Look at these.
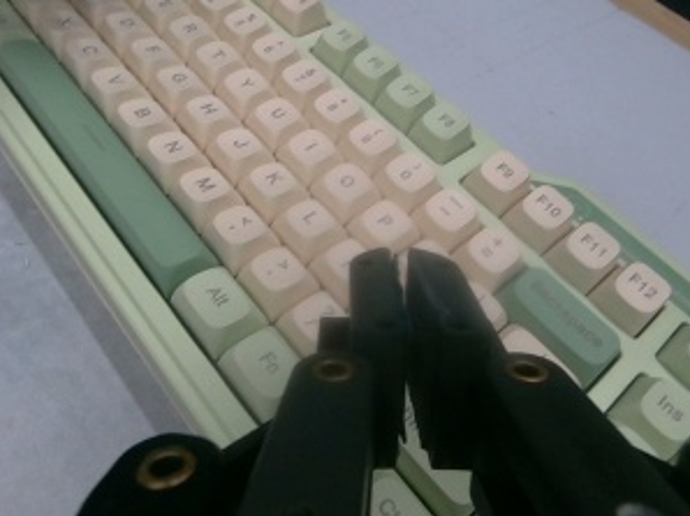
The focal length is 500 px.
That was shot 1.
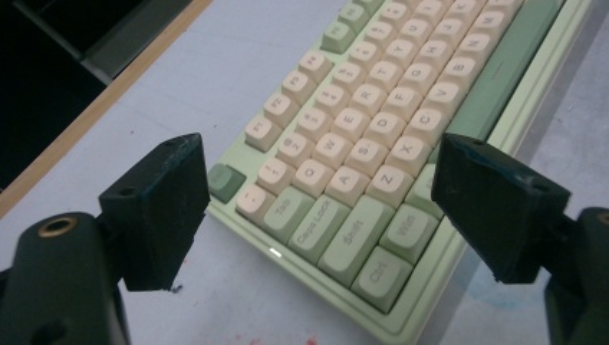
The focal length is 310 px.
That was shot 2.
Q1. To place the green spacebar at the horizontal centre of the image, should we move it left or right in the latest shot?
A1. Left.

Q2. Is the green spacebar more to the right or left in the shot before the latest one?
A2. Left.

